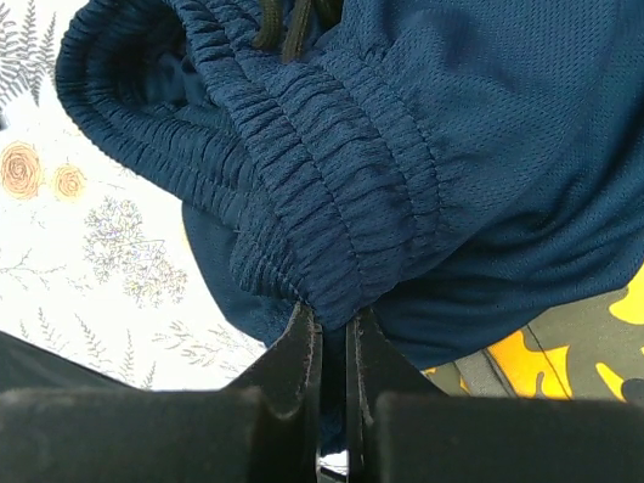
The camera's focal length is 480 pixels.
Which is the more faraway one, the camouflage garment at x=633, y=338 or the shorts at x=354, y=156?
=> the camouflage garment
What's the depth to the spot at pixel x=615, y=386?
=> roughly 193 millimetres
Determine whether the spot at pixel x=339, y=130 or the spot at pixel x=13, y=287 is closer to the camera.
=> the spot at pixel x=339, y=130
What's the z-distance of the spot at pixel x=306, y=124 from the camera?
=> roughly 126 millimetres
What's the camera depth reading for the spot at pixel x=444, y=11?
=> roughly 129 millimetres
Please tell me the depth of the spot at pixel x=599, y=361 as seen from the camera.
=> roughly 194 millimetres
